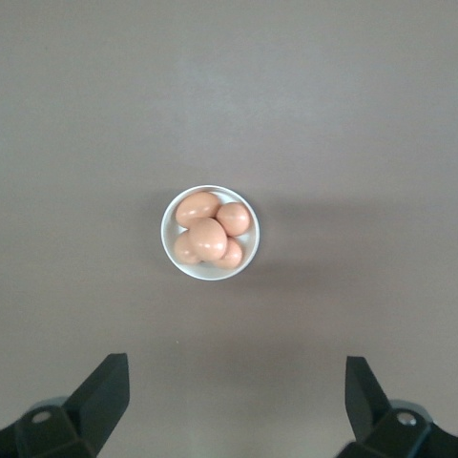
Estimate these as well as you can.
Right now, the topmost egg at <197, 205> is 31 centimetres from the gripper tips.
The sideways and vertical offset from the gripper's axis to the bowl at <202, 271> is 7 centimetres left and 3 centimetres down.
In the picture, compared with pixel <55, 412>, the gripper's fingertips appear higher.
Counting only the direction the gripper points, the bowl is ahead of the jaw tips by 30 centimetres.
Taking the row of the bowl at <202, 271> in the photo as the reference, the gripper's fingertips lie below it.
